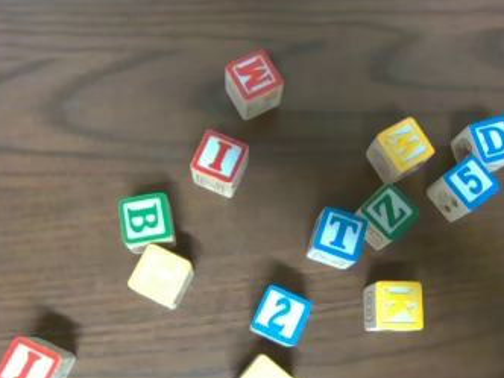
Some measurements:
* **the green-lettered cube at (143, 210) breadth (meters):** 0.031
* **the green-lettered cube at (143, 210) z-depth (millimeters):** 310
